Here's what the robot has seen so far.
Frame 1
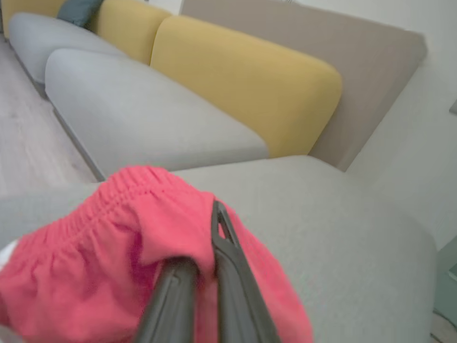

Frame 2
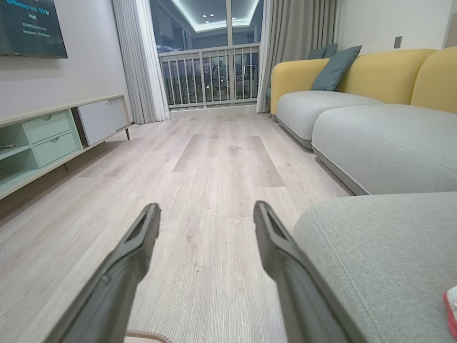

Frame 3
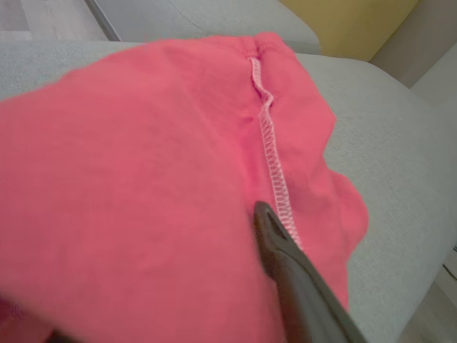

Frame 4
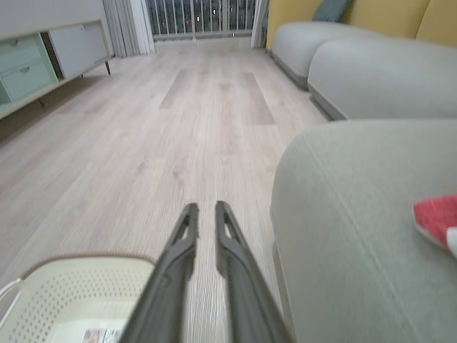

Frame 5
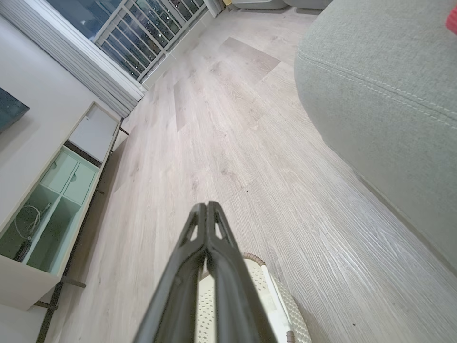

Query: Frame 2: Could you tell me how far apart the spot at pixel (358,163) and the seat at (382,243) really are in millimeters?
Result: 837 millimetres
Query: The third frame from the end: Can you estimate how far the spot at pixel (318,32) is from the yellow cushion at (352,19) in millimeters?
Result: 113 millimetres
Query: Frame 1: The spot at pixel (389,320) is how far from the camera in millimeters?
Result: 347 millimetres
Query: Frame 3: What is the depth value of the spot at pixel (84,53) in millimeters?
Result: 323 millimetres
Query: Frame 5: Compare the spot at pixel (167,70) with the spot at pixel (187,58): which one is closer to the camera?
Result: the spot at pixel (187,58)
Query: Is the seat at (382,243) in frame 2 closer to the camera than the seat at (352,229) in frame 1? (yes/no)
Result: yes
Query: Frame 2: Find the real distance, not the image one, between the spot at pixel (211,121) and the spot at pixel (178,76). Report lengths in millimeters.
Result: 1213 millimetres
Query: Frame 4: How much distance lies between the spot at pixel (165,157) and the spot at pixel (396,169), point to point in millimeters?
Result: 913 millimetres
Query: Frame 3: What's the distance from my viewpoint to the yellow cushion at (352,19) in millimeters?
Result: 841 millimetres
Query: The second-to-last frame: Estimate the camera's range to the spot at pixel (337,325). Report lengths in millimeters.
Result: 281 millimetres
